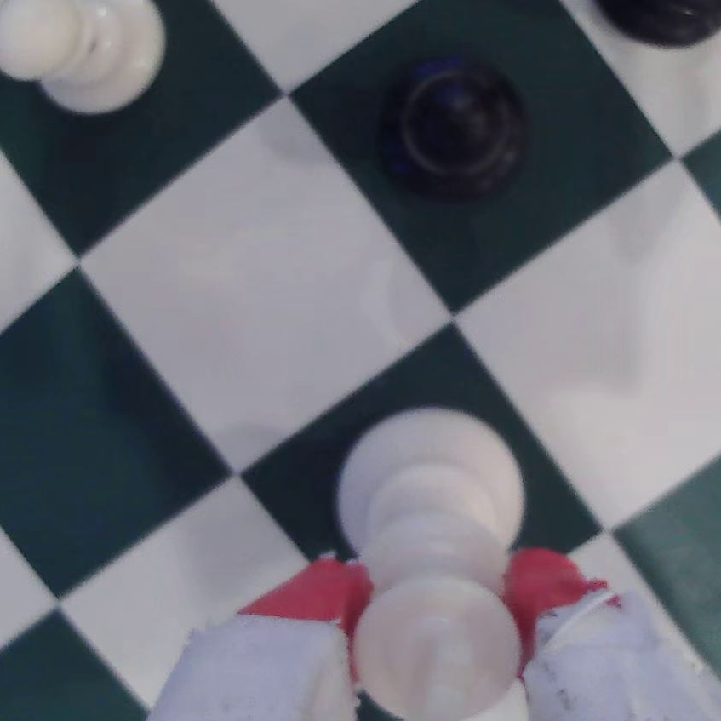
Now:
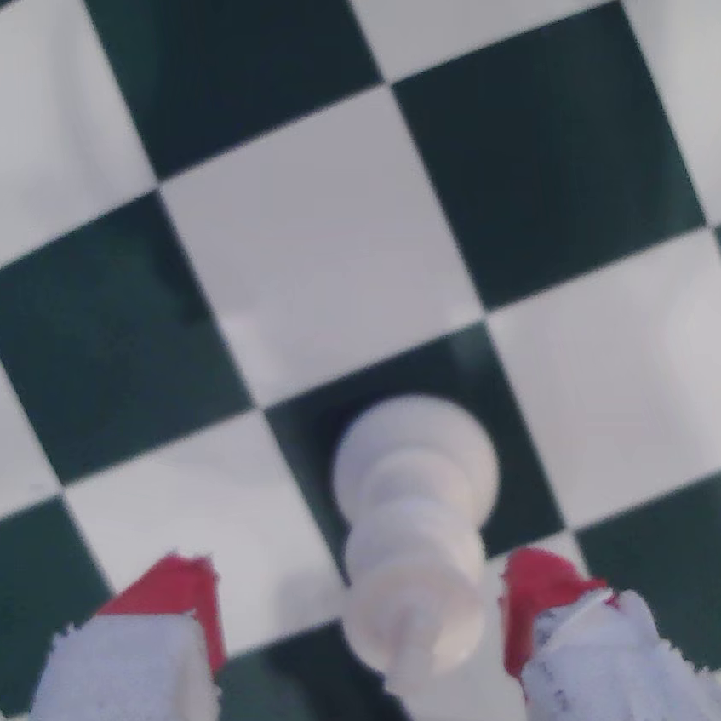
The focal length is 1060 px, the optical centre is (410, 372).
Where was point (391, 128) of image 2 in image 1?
[258, 512]
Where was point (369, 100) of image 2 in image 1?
[229, 490]
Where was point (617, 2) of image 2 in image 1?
[453, 325]
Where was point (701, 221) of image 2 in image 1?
[598, 526]
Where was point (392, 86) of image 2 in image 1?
[247, 471]
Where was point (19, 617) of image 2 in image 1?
out of view
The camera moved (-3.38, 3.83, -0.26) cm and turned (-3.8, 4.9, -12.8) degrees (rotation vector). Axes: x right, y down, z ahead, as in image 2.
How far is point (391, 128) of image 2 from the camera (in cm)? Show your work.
In image 1: (258, 512)
Lens distortion: small
Corrected for the turn = (258, 512) rotated by (3.8, -4.9, 12.8) degrees = (146, 396)
Disparity in y = 396 − 128 = 268 px
Pixels from centre = 396 − 372 = 24 px
Depth = (focal length × move down − pixels from centre × move ahead) ÷ disparity = (1060 × 3.83 − 24 × (-0.26)) ÷ 268 = (4059.8 − (-6.24)) ÷ 268 = 4066.04 ÷ 268 = 15.2 cm
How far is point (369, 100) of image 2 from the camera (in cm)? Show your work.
In image 1: (229, 490)
Lens distortion: too large to triangulate
Estimated depth ≈ 14.6 cm
